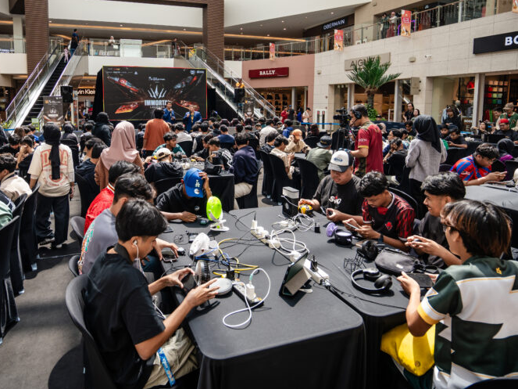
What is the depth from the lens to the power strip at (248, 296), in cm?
204.3
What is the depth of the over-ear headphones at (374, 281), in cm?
216.6
